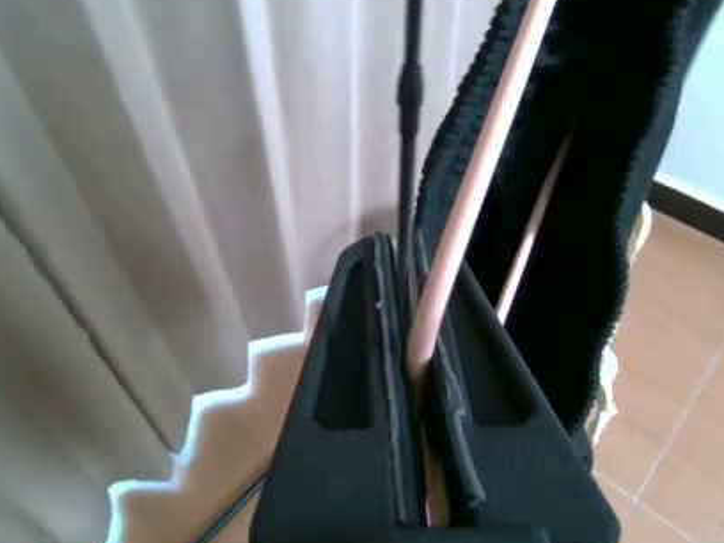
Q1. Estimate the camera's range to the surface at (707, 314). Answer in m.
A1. I'd estimate 1.449 m.

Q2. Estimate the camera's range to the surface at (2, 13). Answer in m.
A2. I'd estimate 0.631 m.

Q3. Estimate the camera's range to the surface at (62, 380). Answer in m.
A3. I'd estimate 0.913 m.

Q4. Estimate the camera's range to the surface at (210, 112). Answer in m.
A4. I'd estimate 0.908 m.

